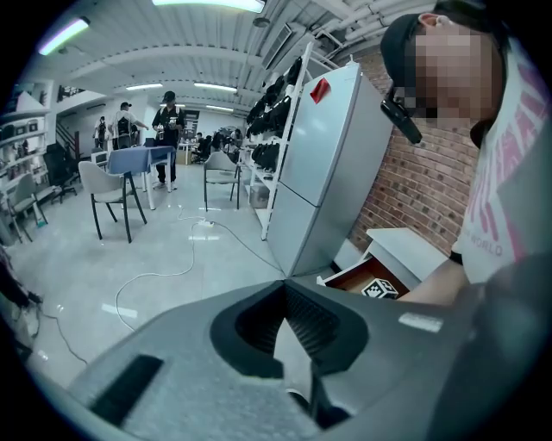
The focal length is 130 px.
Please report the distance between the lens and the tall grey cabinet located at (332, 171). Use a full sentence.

Seen from the camera, the tall grey cabinet located at (332, 171) lies at a depth of 65.8 centimeters.

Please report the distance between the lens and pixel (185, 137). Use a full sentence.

Seen from the camera, pixel (185, 137) lies at a depth of 397.6 centimeters.

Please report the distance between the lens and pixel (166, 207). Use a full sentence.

Seen from the camera, pixel (166, 207) lies at a depth of 150.1 centimeters.

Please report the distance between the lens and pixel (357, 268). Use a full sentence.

Seen from the camera, pixel (357, 268) lies at a depth of 50.4 centimeters.

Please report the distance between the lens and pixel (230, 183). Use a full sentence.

Seen from the camera, pixel (230, 183) lies at a depth of 290.9 centimeters.

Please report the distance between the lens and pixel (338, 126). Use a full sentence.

Seen from the camera, pixel (338, 126) lies at a depth of 55.2 centimeters.

